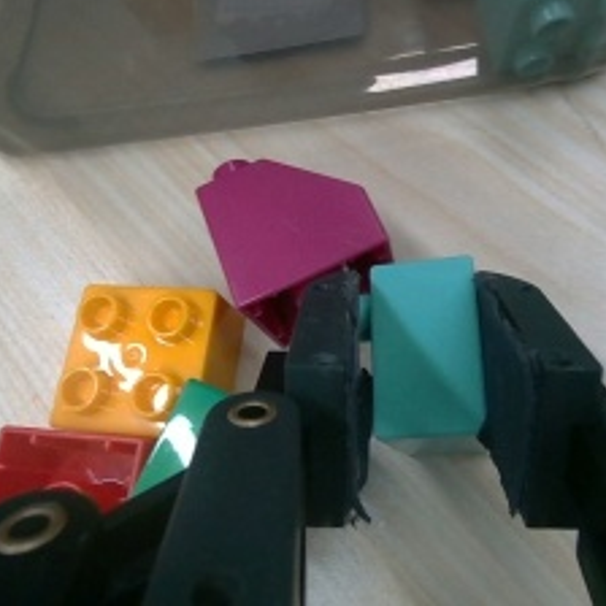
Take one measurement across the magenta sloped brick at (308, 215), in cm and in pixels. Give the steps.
Actual size ≈ 3.0 cm
Opposite edges: (226, 273), (355, 184)
Size in the image = √((355 - 226)² + (273 - 184)²) = 157 px
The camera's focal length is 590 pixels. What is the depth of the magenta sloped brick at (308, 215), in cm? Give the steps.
Distance from the camera = focal length · actual size / size in the image = 590 · 3.0 / 157 = 11.3 cm
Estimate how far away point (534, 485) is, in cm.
7.7
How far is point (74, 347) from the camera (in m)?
0.125
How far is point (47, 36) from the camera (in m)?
0.181
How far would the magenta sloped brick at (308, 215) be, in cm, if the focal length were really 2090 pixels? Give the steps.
Distance from the camera = focal length · actual size / size in the image = 2090 · 3.0 / 157 = 39.9 cm
